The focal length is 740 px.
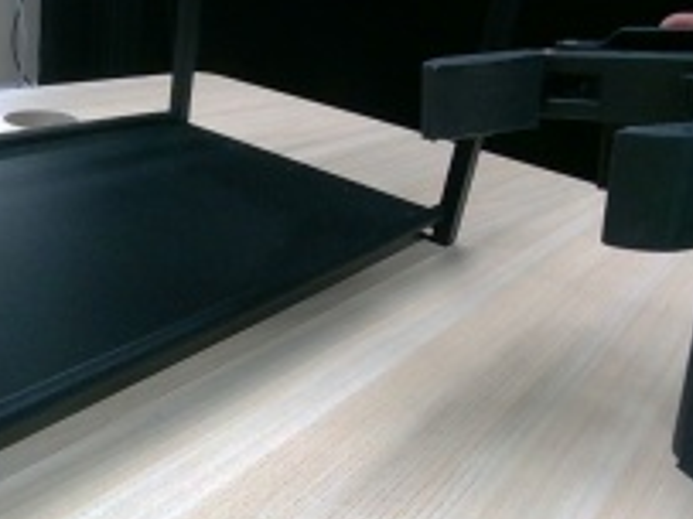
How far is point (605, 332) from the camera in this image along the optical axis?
1.104 feet

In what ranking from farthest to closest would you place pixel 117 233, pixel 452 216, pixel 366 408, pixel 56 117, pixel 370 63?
pixel 370 63
pixel 56 117
pixel 452 216
pixel 117 233
pixel 366 408

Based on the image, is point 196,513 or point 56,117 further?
point 56,117

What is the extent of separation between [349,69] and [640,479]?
104.1 cm

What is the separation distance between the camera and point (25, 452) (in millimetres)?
201

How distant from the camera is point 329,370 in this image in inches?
10.54

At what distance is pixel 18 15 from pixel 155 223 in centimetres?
164.7

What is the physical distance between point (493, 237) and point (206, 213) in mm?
163

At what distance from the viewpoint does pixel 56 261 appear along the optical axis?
281 mm

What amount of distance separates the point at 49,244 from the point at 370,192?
179 mm

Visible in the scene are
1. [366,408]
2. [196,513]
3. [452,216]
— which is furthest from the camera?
[452,216]

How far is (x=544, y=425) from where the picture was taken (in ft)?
0.86

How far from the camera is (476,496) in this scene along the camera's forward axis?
0.730 ft

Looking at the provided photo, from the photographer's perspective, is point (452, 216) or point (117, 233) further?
point (452, 216)

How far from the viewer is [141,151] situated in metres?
0.41

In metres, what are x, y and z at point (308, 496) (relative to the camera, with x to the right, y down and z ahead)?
(-0.011, 0.067, 0.208)

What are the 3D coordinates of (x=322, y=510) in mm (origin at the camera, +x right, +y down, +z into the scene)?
(-7, 69, 204)

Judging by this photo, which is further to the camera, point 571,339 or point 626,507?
point 571,339

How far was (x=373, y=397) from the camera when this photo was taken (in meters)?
0.26

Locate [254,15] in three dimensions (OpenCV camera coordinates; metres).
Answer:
(-0.164, -0.427, 1.290)

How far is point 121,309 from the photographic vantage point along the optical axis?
0.850ft

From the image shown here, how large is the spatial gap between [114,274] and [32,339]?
0.05 m

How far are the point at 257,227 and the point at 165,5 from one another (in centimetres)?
125.7
